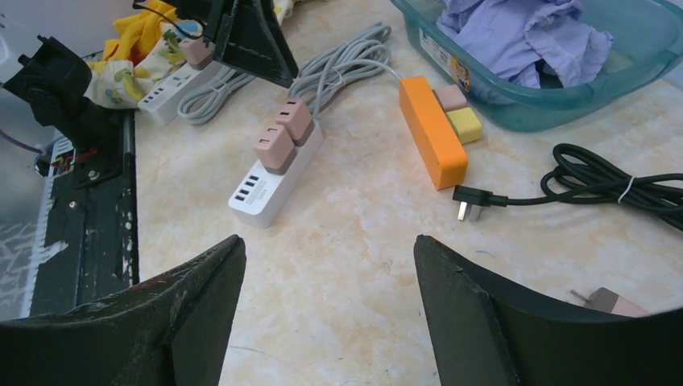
Which direction, left or right as seen in the image, should the white power strip @ (259, 197) be nudged to get it closer to the plug @ (473, 197)?
Right
Is more or less of the plug @ (473, 197) found on the photo's left half than on its right half?
Less
If I rotate the picture 90 degrees clockwise, is the gripper above or below the white power strip @ (259, 197)?
Below
